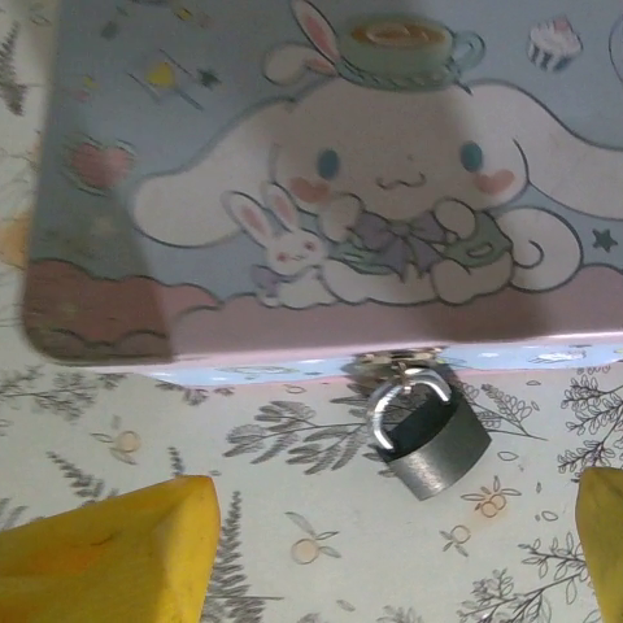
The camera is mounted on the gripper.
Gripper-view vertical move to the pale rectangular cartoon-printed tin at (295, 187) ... Up.
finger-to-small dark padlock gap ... 5.9 cm.
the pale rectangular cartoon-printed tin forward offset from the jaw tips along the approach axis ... 5.2 cm.
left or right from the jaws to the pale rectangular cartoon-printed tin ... Left.
